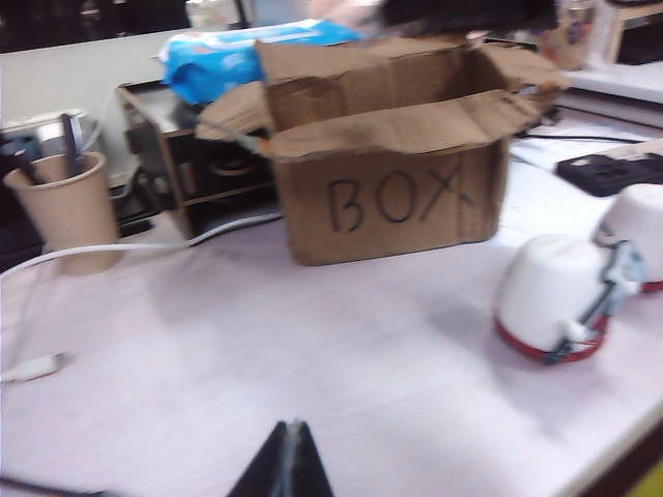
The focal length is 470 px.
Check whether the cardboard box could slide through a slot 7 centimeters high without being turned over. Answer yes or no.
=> no
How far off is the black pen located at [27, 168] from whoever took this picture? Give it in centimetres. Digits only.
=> 35
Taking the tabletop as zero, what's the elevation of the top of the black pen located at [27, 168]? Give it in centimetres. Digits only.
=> 12
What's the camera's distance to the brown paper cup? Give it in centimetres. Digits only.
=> 38
